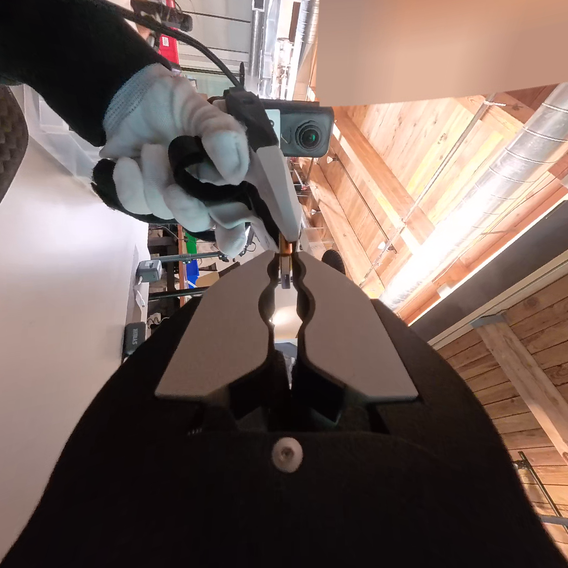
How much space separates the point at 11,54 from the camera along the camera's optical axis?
0.157 m

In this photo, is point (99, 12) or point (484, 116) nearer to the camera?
point (99, 12)

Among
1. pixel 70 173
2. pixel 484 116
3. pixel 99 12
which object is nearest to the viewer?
pixel 99 12

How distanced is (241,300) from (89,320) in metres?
0.514

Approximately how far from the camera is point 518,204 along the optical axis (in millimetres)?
2106

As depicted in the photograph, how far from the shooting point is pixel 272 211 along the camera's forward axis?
0.461 ft

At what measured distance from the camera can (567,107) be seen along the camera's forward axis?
4.008ft

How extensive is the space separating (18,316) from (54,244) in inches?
4.98

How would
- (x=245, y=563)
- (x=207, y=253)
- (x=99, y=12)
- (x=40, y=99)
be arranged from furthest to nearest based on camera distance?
1. (x=207, y=253)
2. (x=40, y=99)
3. (x=99, y=12)
4. (x=245, y=563)

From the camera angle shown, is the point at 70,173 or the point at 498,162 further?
the point at 498,162

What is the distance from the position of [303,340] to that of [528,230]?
5.281ft

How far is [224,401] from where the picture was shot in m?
0.067

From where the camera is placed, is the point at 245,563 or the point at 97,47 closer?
the point at 245,563

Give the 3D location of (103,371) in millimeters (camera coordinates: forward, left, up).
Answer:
(524, 348, -166)

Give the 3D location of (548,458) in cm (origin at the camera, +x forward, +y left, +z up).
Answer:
(225.6, -218.4, -143.8)

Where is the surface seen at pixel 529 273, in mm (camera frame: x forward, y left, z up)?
(1733, -1611, 75)

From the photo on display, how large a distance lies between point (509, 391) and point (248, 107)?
10.850ft

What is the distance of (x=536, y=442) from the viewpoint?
7.640ft

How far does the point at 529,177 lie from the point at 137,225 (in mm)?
2031

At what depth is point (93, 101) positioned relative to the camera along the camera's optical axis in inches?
6.67

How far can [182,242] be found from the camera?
8.060 ft

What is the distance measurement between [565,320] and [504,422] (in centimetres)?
116.6

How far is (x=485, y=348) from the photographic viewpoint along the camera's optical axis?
8.689 ft
